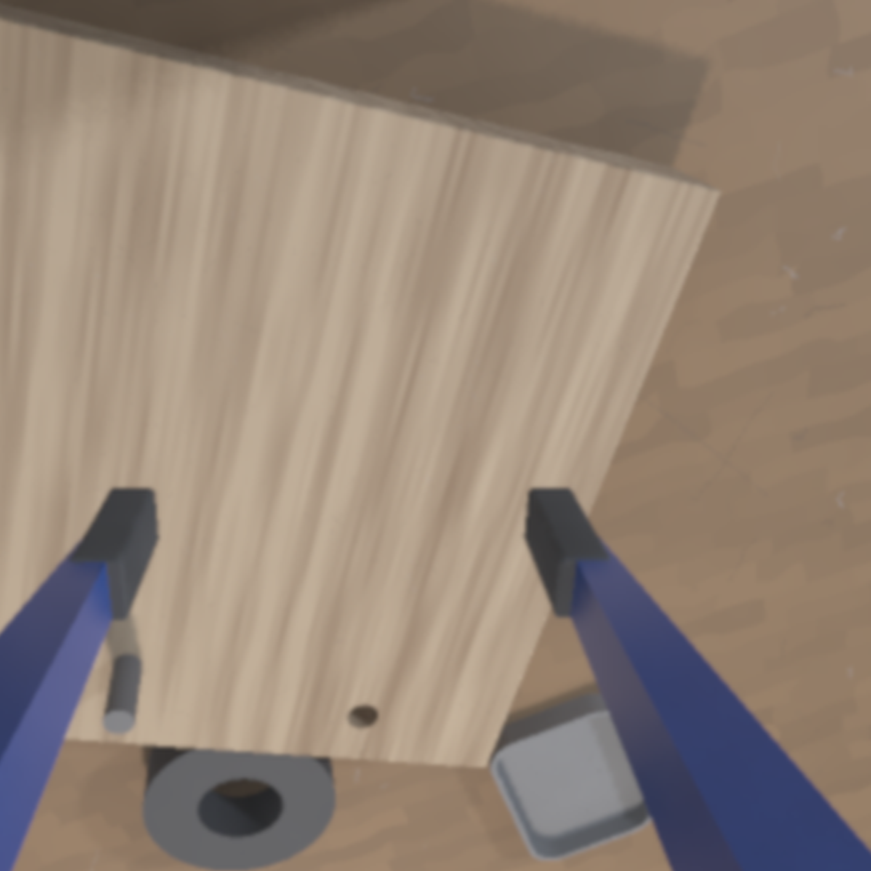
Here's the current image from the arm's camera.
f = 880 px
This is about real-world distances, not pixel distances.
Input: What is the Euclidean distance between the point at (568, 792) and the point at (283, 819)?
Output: approximately 12.4 centimetres
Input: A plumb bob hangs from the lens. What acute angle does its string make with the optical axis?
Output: approximately 30 deg
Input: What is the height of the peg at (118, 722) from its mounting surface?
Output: approximately 2.4 centimetres
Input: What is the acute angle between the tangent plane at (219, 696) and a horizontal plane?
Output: approximately 0 deg
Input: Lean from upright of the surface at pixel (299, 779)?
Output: approximately 90 deg
